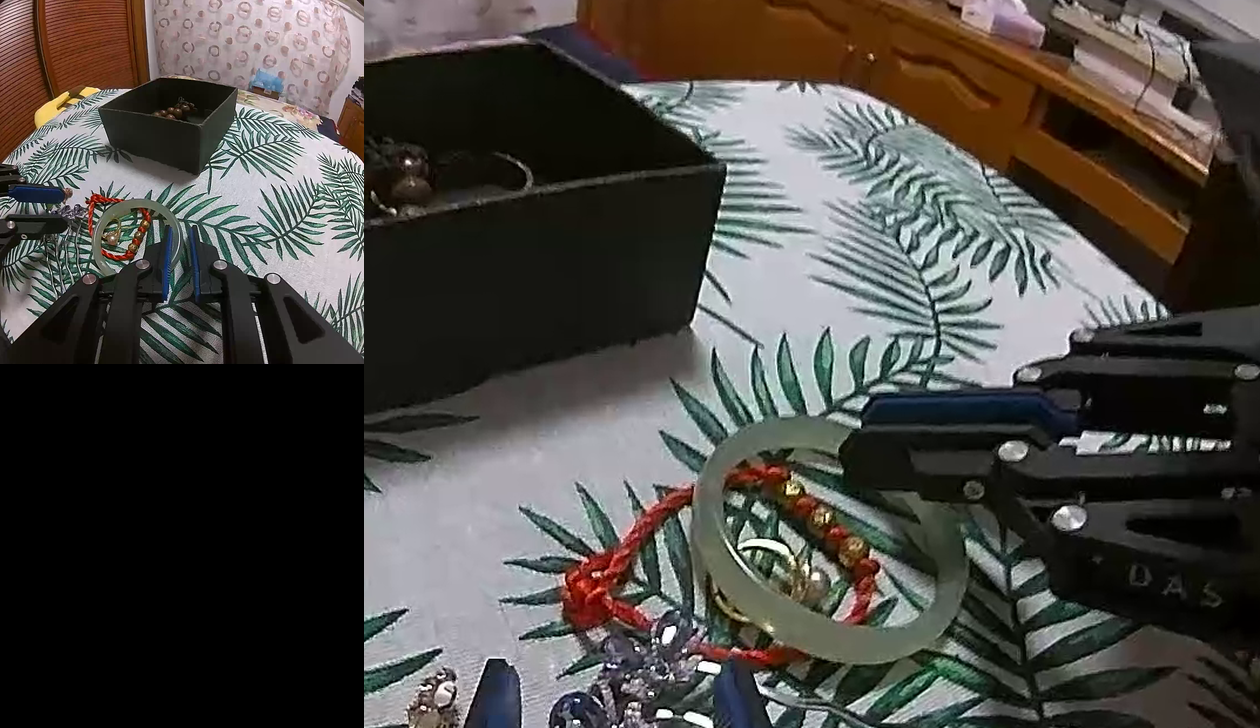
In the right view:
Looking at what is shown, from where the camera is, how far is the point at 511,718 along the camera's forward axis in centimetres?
9.3

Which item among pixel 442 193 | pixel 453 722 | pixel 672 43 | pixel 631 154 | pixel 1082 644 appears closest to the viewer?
pixel 453 722

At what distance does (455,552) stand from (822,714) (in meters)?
0.089

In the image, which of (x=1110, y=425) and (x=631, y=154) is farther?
(x=631, y=154)

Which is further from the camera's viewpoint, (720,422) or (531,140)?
(531,140)

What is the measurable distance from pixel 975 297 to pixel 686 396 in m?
0.151

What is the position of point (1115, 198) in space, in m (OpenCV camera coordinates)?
(0.550, -0.307, 1.185)

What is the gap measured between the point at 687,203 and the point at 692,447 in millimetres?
66

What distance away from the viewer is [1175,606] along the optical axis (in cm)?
12.4

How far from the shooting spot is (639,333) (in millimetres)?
212

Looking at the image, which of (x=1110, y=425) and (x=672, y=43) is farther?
(x=672, y=43)

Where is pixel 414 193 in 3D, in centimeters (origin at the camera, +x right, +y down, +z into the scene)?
(-12.4, -6.0, 20.5)

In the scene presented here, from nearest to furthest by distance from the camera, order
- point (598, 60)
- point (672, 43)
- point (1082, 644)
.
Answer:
point (1082, 644)
point (598, 60)
point (672, 43)

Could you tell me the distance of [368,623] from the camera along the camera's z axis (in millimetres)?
120

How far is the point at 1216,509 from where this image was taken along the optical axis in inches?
5.22

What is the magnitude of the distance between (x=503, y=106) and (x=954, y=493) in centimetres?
21.7

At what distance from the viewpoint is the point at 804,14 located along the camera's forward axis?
60.34 inches

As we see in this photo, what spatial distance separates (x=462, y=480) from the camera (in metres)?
0.156

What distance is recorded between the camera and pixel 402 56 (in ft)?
0.709

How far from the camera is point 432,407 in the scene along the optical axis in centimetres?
17.0

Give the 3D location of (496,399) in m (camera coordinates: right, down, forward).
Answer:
(-0.083, 0.008, 0.179)

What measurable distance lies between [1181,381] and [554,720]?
0.176m

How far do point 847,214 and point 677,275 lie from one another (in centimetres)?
13.7
